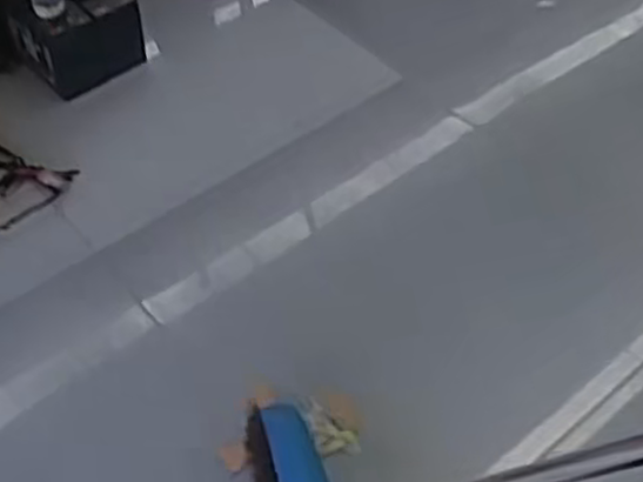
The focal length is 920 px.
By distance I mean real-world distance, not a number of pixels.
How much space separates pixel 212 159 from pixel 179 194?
104 millimetres

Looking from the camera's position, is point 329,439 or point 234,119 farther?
point 234,119

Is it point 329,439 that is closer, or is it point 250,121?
point 329,439

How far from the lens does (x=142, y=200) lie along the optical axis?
186.0 centimetres

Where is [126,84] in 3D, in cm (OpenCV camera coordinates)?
(-40.7, -32.7, 190.3)

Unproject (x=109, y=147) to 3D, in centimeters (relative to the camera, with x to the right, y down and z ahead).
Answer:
(-43.1, -19.0, 186.3)

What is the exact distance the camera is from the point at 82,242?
170.7cm

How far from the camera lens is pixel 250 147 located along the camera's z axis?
6.435 ft

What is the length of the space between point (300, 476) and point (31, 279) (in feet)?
2.434

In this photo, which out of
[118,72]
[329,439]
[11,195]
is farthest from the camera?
[118,72]

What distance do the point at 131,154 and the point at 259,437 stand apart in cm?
78.1

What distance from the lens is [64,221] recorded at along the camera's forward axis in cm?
169.6

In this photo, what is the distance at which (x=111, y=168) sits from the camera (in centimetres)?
184.5

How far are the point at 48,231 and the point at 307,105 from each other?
62.2cm

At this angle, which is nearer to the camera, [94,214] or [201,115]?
[94,214]

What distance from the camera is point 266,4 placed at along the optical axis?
213.0 centimetres

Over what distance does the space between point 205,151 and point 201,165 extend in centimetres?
3.1

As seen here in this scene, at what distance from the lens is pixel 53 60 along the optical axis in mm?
1854

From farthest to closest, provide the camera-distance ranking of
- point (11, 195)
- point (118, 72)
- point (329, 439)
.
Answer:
point (118, 72) > point (11, 195) > point (329, 439)

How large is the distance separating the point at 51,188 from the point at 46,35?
324mm

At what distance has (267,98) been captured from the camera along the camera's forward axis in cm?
196.9

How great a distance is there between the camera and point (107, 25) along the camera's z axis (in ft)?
6.053

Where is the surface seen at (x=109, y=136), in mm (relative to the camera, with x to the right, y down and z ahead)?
(-435, -214, 1879)
